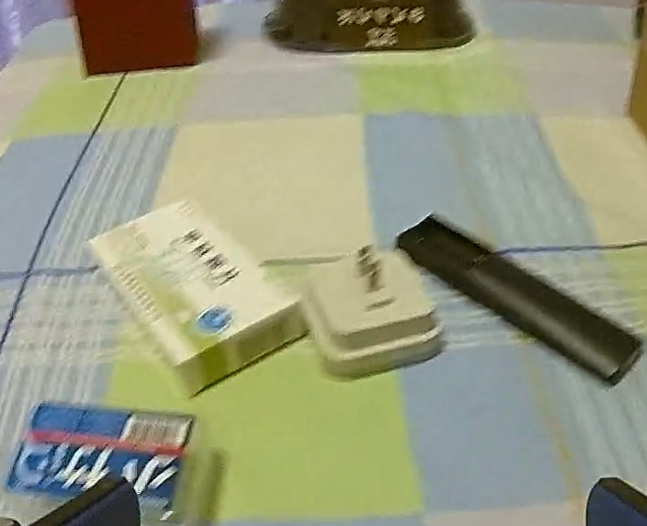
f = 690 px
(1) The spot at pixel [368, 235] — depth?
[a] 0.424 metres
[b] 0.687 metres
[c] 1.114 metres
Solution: a
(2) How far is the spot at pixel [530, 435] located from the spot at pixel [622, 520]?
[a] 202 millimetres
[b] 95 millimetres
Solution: a
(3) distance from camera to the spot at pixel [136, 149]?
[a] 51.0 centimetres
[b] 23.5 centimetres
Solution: a
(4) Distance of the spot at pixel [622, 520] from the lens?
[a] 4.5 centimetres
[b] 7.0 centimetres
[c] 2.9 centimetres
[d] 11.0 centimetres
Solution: d
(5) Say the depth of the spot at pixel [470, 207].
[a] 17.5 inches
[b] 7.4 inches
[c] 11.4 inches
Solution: a
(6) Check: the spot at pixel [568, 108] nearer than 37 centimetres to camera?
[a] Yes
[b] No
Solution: b
